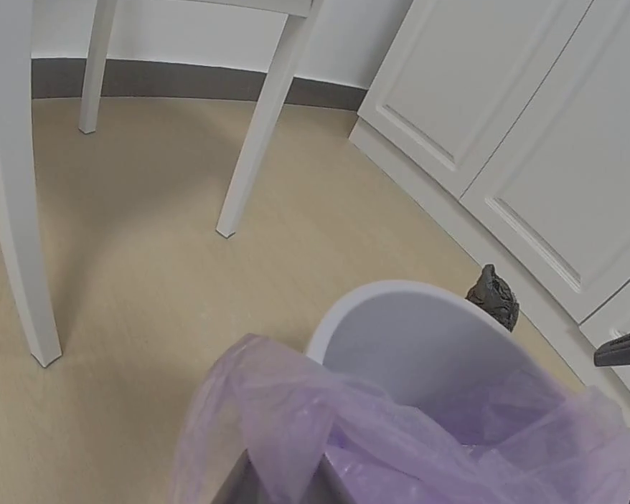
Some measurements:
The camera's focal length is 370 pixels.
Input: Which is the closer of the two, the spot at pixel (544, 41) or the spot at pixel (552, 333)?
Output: The spot at pixel (544, 41).
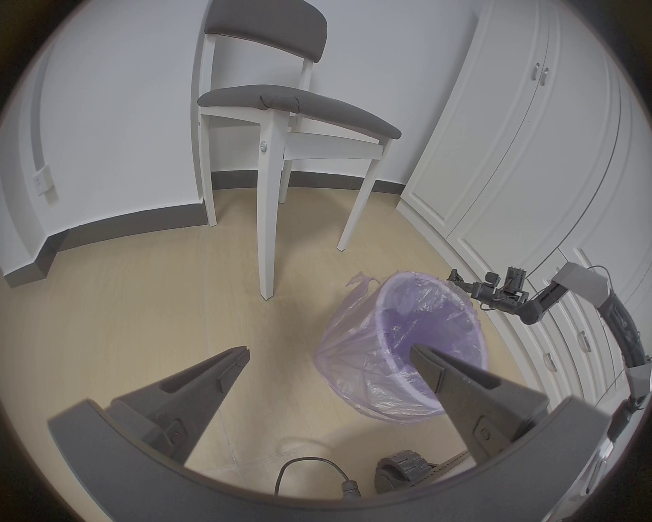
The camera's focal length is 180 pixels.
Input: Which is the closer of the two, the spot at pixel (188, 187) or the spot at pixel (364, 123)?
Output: The spot at pixel (364, 123).
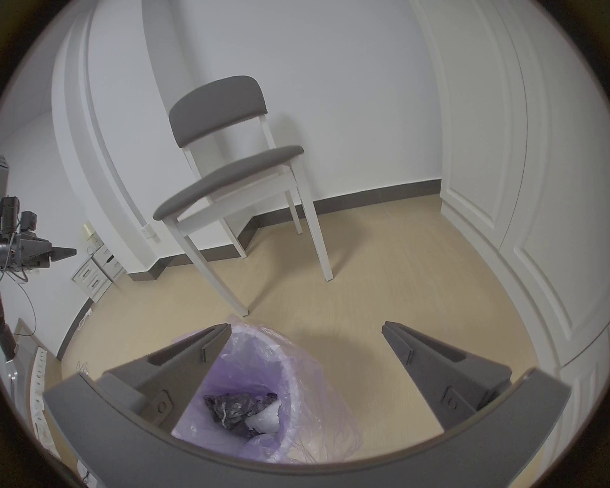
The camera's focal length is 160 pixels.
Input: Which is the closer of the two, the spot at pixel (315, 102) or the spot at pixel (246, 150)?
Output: The spot at pixel (315, 102).
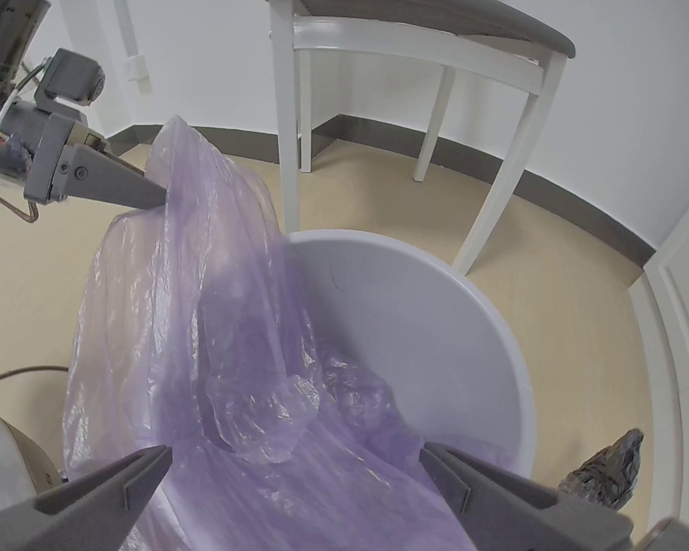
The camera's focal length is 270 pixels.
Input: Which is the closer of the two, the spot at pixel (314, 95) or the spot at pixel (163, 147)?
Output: The spot at pixel (163, 147).
